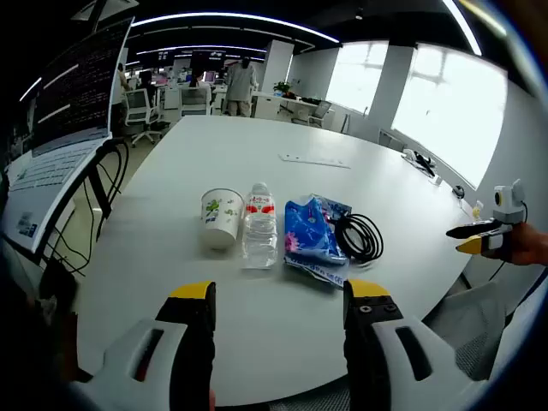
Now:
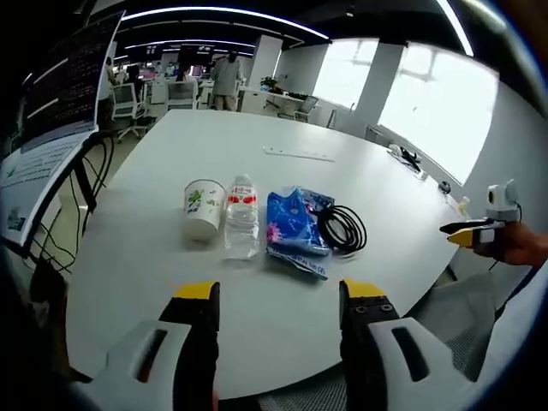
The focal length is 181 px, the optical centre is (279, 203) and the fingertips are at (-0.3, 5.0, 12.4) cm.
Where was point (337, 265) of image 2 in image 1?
[354, 274]
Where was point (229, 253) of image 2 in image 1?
[246, 262]
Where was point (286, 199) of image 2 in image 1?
[303, 208]
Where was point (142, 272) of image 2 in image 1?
[158, 280]
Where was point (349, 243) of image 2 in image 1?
[366, 252]
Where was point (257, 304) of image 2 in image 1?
[273, 313]
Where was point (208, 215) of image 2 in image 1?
[226, 225]
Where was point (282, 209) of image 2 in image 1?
[299, 218]
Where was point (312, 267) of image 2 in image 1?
[329, 277]
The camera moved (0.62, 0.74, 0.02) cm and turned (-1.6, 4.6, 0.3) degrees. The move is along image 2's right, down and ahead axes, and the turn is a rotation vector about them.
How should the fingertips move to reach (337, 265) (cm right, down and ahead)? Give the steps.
Same point in image 1: (354, 274)
Lens distortion: too large to triangulate
Estimated depth ≈ 29.3 cm
Right of the camera ≈ 10.2 cm
Down from the camera ≈ 10.7 cm
From the fingertips = (right, down, depth) - fingertips = (10.2, 10.7, 29.3) - (-0.3, 5.0, 12.4) = (10.5, 5.7, 16.9) cm
Between the fingers? no
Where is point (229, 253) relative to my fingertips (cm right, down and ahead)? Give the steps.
Same point in image 1: (246, 262)
Lens distortion: small
Without the rotation = (246, 262) rotated by (1.6, -4.6, -0.3) degrees = (231, 258)
Shift in y = 258 - 253 = 5 px, too small to triangulate
Estimated depth ≈ 25.8 cm
Right of the camera ≈ -7.6 cm
Down from the camera ≈ 7.4 cm
From the fingertips = (right, down, depth) - fingertips = (-7.6, 7.4, 25.8) - (-0.3, 5.0, 12.4) = (-7.3, 2.4, 13.4) cm
Between the fingers? no
